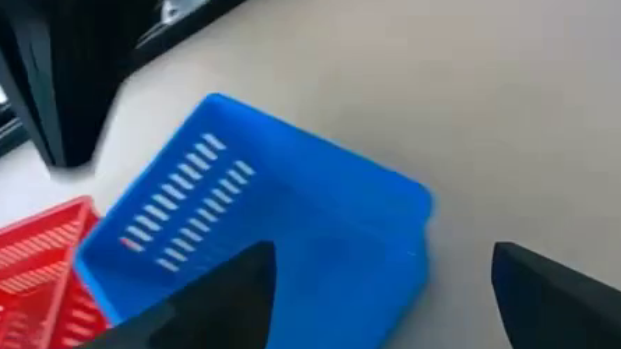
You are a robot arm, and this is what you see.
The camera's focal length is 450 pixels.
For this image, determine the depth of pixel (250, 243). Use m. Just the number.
0.26

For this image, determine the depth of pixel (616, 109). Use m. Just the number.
0.19

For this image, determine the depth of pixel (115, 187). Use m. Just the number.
0.35

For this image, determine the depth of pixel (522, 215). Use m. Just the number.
0.19

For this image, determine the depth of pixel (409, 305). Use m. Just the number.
0.19

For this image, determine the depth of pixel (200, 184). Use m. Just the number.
0.26

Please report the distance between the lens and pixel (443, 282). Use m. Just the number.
0.19

